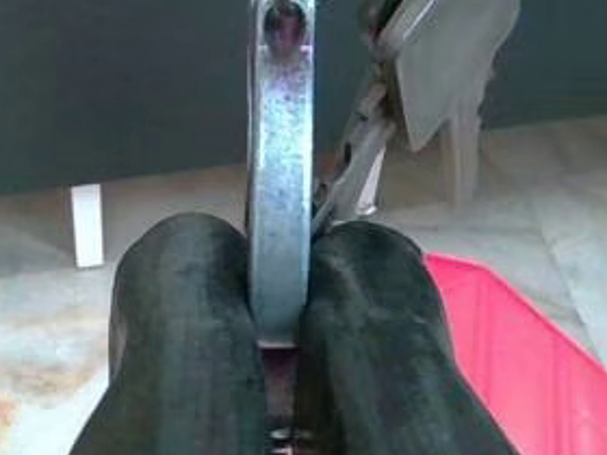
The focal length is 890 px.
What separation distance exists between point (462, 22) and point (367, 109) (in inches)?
0.68

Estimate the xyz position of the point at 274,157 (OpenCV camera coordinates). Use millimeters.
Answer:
(-3, -7, 90)

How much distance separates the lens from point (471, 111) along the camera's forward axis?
0.404 feet

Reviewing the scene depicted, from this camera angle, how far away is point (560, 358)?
0.578 metres

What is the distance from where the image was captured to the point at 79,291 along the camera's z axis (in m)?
1.183

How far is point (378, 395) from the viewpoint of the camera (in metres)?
0.070

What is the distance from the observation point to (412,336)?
0.078 meters

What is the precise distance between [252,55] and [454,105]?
0.115ft

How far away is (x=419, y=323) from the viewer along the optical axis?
8.1 cm

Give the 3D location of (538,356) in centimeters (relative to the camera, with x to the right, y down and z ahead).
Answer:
(14.8, 8.3, 57.7)

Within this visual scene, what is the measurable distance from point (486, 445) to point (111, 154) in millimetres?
967

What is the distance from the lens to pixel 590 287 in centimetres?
131.4

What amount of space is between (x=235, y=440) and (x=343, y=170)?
43mm

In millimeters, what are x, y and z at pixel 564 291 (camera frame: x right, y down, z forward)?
(369, 93, 1302)

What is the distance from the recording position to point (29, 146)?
0.951 m

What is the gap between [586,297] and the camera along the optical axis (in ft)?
4.244
